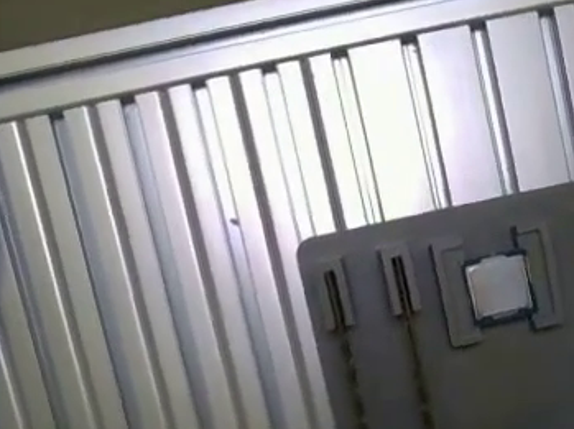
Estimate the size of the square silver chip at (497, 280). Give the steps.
True span ≈ 3.5 cm
Edge pixels: (493, 257), (506, 320)
Span in pixels = sqrt((506 - 493)^2 + (320 - 257)^2) = 64 px
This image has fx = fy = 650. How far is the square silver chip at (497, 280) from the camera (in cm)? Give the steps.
Distance from the camera = focal length * true span / span in pixels = 650 * 3.5 / 64 = 35.5 cm
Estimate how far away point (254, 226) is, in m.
0.364
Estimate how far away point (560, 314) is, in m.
0.359
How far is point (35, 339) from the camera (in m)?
0.365
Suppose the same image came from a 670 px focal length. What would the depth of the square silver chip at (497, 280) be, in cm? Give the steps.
Distance from the camera = focal length * true span / span in pixels = 670 * 3.5 / 64 = 36.6 cm
